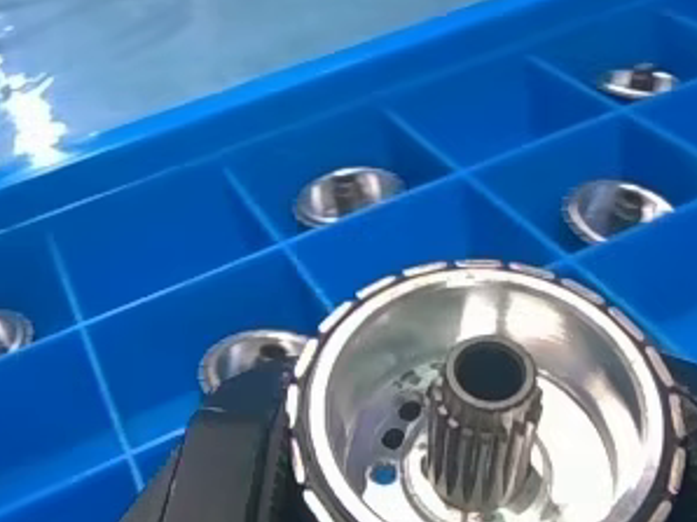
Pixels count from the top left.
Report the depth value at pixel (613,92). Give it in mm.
291 mm.
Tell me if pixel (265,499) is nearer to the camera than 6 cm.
Nope.
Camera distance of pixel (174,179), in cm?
26.7 cm.
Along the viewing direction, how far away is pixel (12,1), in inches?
22.0 in.
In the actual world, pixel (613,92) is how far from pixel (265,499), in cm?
24.6 cm.
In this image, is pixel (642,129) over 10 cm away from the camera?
Yep.
